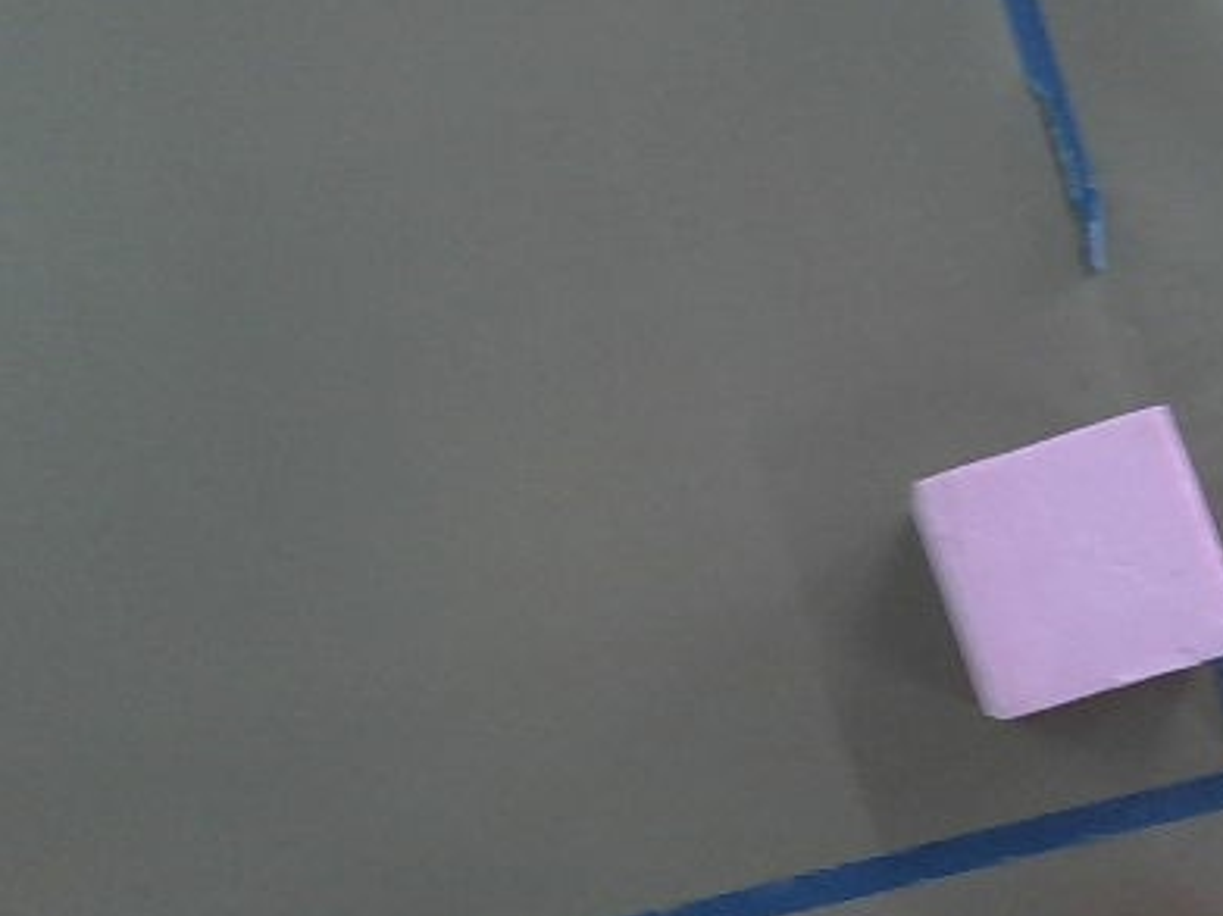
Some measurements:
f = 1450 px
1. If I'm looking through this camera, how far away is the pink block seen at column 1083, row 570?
About 0.339 m
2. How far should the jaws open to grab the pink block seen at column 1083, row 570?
About 0.064 m
